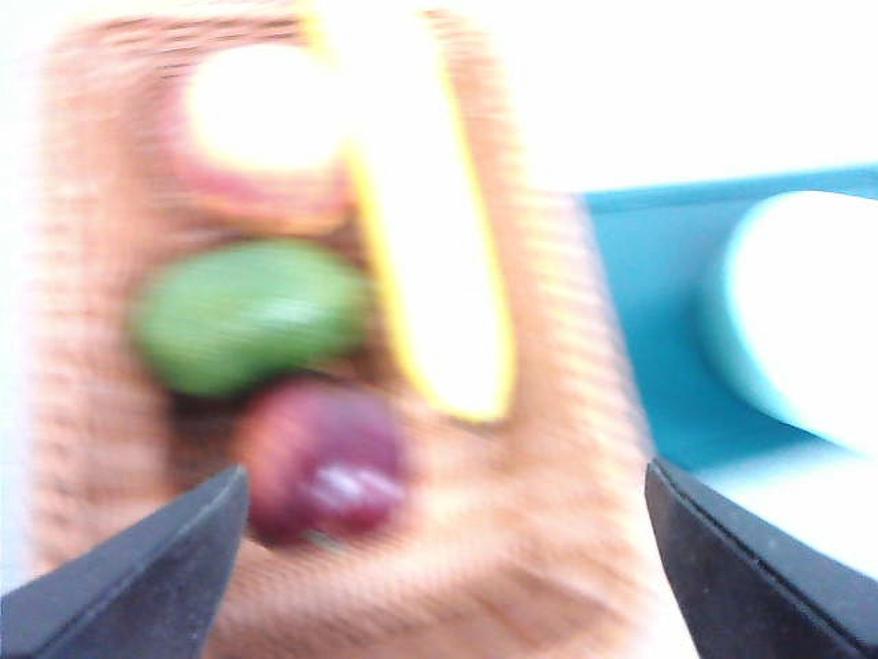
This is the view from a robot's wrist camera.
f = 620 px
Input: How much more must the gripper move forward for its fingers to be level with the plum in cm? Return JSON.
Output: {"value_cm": 7.1}
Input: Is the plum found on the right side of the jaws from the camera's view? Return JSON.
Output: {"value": false}
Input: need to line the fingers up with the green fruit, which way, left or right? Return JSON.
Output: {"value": "left"}
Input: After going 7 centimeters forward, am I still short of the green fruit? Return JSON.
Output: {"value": true}
